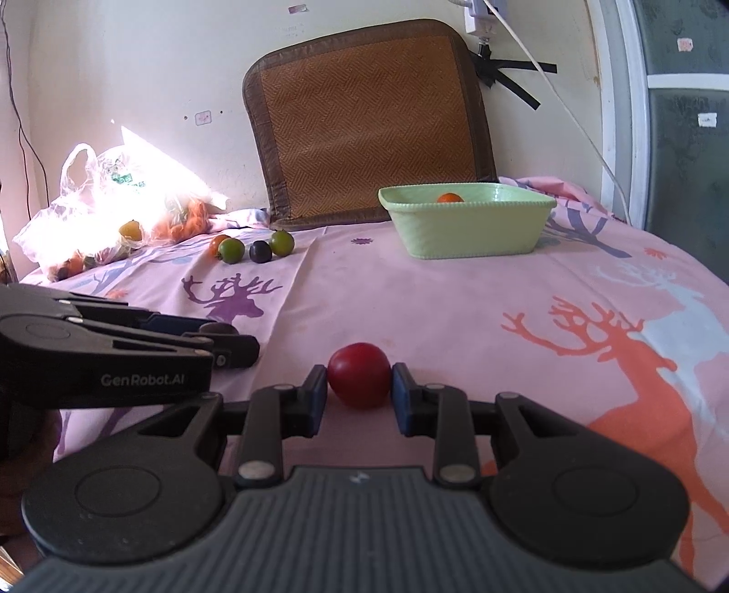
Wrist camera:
Prompt: Depth order question: does pixel (218, 228) come after pixel (69, 306) going away from the camera? True or false?
Response: true

Prompt: Which sits closer to the camera, pixel (173, 54) or pixel (614, 340), in this frame?
Response: pixel (614, 340)

Prompt: Please determine whether pixel (553, 360) is closer to the camera than pixel (300, 273). True or false?
Response: true

Prompt: what is distance of pixel (391, 158) to the camera
Response: 52.4 centimeters

